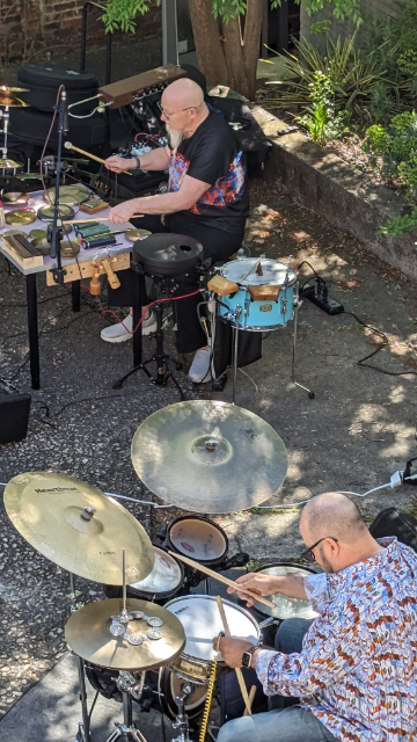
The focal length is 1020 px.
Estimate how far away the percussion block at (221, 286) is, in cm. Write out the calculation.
Opposite edges: (209, 279), (235, 292)
Real size ≈ 15.9 cm
Apparent size = √((235 - 209)² + (292 - 279)²) = 29 px
Distance from the camera = focal length × real size / apparent size = 1020 × 15.9 / 29 = 559.2 cm
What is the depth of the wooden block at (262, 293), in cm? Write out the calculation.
Opposite edges: (247, 288), (280, 289)
Real size ≈ 18.2 cm
Apparent size = √((280 - 247)² + (289 - 288)²) = 33 px
Distance from the camera = focal length × real size / apparent size = 1020 × 18.2 / 33 = 562.5 cm
